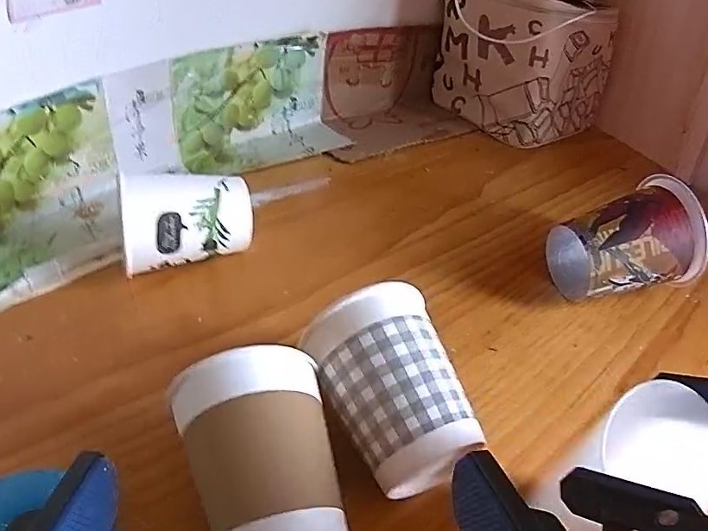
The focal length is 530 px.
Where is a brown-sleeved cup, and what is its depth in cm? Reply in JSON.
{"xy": [246, 410], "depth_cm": 20.8}
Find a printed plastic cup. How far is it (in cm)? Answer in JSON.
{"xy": [390, 382], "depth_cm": 22.3}
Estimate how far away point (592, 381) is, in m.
0.289
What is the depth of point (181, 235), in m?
0.327
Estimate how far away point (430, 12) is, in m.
0.498
